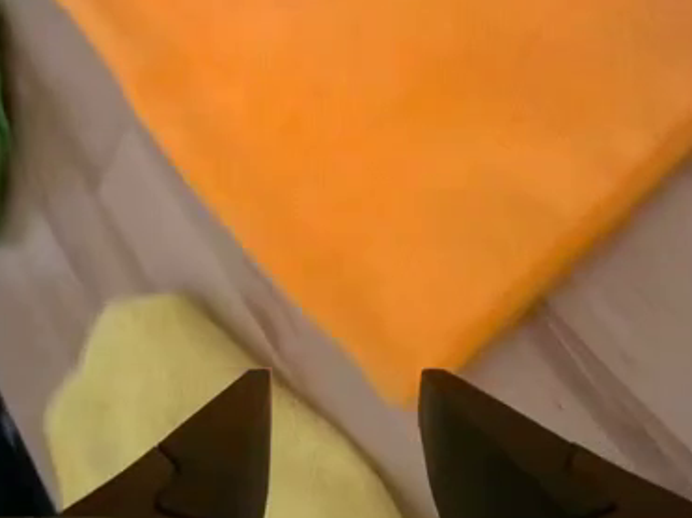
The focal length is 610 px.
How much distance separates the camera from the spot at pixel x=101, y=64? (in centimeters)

28

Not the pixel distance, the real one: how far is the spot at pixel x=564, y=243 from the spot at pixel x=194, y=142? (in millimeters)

140

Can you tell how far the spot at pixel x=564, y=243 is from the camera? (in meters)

0.16

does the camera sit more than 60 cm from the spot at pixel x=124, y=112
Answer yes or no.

No

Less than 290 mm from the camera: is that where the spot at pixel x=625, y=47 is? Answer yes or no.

Yes

